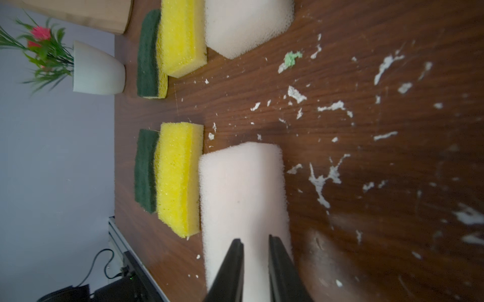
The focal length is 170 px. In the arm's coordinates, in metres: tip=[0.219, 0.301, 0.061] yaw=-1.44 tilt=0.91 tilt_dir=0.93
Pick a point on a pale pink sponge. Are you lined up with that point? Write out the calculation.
Pale pink sponge: pixel (244, 188)
Spot straight below the gripper: (254, 244)
Error right in the picture: about -0.008 m
Error up in the picture: about 0.029 m
Picture right, in the arm's axes = (cos(yaw), sin(yaw)) = (cos(-1.44), sin(-1.44)) = (0.130, -0.991)
Picture up, in the arm's axes = (-sin(yaw), cos(yaw)) = (0.991, 0.130)
Move = error right * picture right + error up * picture up = -0.008 * (0.130, -0.991) + 0.029 * (0.991, 0.130) = (0.028, 0.012) m
Target = tip + move = (0.219, 0.301) + (0.028, 0.012) = (0.247, 0.313) m
Length of the move = sqrt(0.028^2 + 0.012^2) = 0.030 m
Lined up (within 0.02 m)? 0.030 >= 0.02, so no
